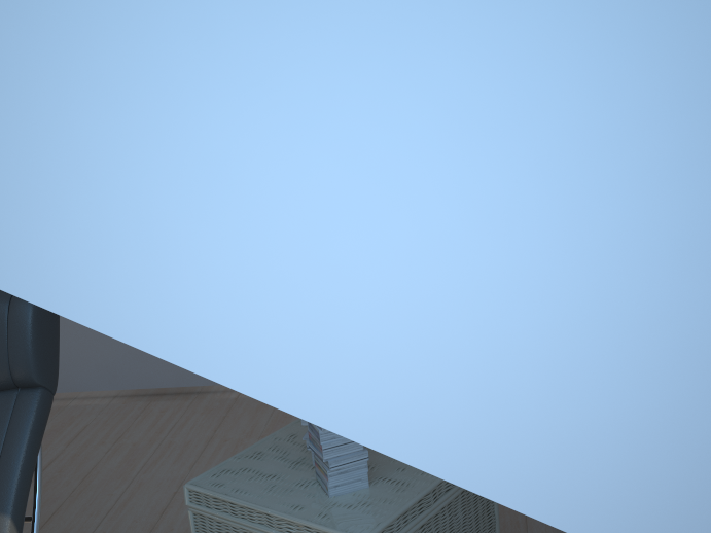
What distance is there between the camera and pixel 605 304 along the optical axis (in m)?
0.38

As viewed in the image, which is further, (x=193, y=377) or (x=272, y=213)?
(x=193, y=377)

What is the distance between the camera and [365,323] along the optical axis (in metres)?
0.40

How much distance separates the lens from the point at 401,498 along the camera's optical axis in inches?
105

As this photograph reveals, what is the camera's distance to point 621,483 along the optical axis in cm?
40

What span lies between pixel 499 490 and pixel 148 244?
0.63ft

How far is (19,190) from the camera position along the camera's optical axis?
40 cm

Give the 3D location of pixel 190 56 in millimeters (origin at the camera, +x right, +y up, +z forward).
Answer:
(-67, 86, 377)

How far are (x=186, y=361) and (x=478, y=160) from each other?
158 mm

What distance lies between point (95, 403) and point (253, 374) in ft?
16.4

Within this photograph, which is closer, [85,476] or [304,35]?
[304,35]

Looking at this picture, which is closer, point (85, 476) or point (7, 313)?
point (7, 313)

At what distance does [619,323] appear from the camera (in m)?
0.38

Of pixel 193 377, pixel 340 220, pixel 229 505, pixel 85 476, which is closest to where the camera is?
pixel 340 220

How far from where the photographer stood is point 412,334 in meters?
0.39

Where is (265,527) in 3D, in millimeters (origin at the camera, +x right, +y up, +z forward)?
(-270, -786, 2720)

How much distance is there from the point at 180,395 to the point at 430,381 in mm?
4894

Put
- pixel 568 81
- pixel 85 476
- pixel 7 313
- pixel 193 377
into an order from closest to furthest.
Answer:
pixel 568 81 < pixel 7 313 < pixel 85 476 < pixel 193 377

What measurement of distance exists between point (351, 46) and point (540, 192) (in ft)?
0.32

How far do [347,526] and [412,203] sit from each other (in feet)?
7.57

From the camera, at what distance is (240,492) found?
2.83 metres

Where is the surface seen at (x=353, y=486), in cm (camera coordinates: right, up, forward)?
(-1, -67, 275)

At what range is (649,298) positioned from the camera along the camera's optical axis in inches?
14.9
